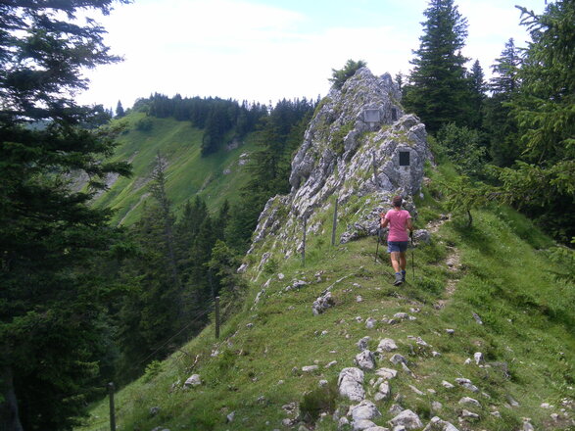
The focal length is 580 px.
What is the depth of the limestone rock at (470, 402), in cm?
515.0
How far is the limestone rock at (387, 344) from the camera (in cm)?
650.0
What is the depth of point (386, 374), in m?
5.755
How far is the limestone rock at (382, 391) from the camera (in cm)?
535.0
